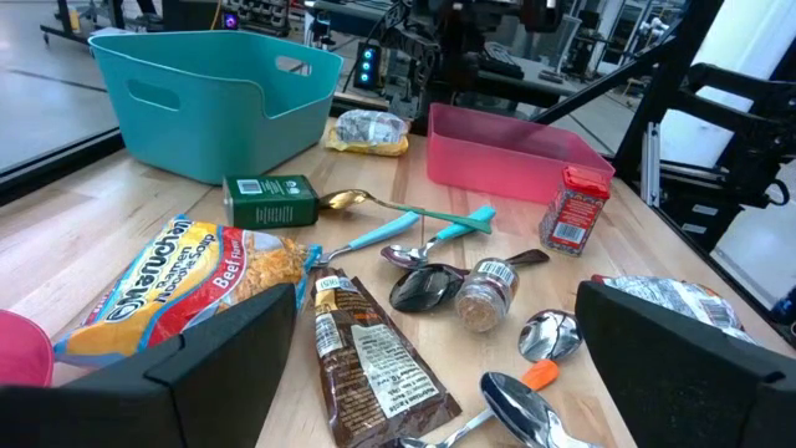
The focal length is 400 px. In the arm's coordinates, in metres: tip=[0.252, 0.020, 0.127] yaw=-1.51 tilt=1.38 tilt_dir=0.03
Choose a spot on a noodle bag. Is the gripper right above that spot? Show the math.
Noodle bag: pixel (188, 281)
Going straight down, the gripper lands: below the image
Offset right in the image ≈ -0.125 m
Offset up in the image ≈ 0.108 m
Image right, in the arm's axes = (cos(yaw), sin(yaw)) = (cos(-1.51), sin(-1.51)) = (0.061, -0.998)
Image up, in the arm's axes = (-sin(yaw), cos(yaw)) = (0.998, 0.061)
Move = offset right * image right + offset up * image up = -0.125 * (0.061, -0.998) + 0.108 * (0.998, 0.061) = (0.100, 0.131) m
Target = tip + move = (0.252, 0.020) + (0.100, 0.131) = (0.352, 0.151) m
Length of the move = sqrt(0.100^2 + 0.131^2) = 0.165 m
Lined up (within 0.02 m)? 0.165 >= 0.02, so no
